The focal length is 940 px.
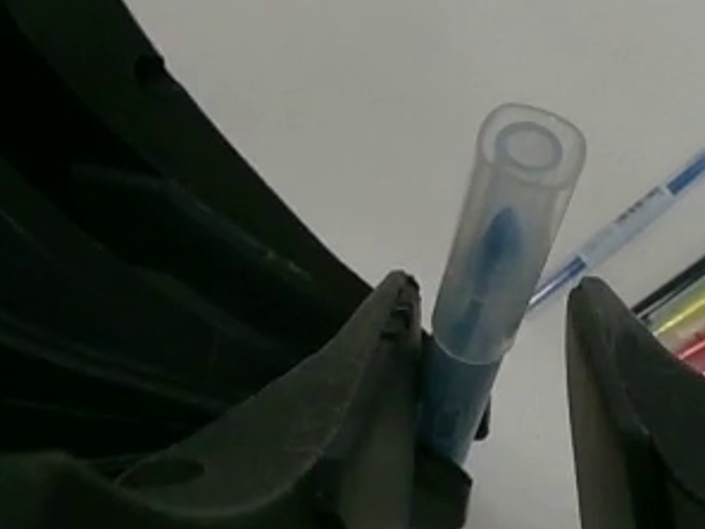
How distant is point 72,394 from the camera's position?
0.428 feet

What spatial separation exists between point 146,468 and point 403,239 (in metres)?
0.348

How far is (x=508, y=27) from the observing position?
46.0 cm

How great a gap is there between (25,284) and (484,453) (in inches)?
10.74

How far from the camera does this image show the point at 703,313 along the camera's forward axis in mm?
357

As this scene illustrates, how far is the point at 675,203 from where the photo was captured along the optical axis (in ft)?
1.258

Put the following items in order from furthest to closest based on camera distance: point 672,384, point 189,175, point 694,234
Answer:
point 694,234, point 189,175, point 672,384

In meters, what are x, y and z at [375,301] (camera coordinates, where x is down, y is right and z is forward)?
(0.005, 0.003, 0.134)

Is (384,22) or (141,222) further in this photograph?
(384,22)

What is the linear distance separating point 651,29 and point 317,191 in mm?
179

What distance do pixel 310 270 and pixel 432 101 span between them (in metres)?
0.317

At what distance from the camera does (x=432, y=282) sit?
1.350ft

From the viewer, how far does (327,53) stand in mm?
497

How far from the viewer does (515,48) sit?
1.483ft

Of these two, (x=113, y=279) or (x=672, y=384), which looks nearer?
(x=672, y=384)

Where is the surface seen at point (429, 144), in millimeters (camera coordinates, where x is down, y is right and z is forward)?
(-57, 37, 445)

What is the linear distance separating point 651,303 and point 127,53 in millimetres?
274

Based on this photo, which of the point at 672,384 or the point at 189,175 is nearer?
the point at 672,384

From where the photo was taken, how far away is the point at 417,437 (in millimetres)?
152

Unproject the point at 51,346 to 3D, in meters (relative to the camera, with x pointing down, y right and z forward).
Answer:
(0.009, -0.036, 0.122)

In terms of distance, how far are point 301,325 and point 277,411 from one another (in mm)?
58

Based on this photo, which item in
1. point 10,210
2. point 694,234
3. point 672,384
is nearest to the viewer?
point 672,384

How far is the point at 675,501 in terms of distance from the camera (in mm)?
75
